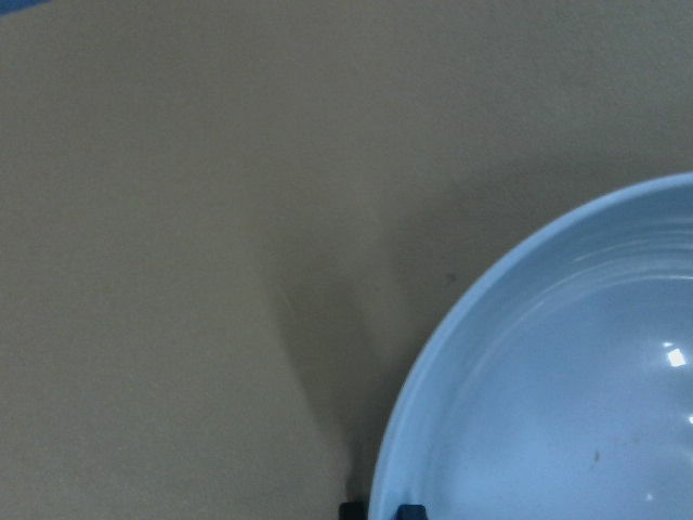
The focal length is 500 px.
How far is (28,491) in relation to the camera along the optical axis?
144 mm

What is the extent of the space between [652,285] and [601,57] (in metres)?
0.069

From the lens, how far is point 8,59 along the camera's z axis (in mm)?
129

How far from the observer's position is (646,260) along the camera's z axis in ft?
0.483

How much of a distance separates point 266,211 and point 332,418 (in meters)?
0.065

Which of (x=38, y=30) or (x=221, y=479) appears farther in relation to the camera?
(x=221, y=479)

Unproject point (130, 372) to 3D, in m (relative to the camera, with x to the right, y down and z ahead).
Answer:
(-0.062, 0.031, 0.143)

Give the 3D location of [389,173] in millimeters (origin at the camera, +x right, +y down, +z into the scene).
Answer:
(12, -26, 145)

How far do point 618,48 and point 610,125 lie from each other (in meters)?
0.022

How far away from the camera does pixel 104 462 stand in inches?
5.73

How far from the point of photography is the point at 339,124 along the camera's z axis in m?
0.141

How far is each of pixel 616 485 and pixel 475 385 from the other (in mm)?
54

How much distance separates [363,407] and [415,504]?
31 mm

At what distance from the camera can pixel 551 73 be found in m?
0.146

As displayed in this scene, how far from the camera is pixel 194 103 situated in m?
0.136

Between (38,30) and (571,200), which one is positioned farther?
(571,200)

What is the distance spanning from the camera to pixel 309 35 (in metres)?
0.137

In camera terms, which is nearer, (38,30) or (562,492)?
(38,30)

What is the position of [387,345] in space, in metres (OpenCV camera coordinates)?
(0.012, 0.025, 0.151)

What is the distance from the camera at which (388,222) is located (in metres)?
0.147
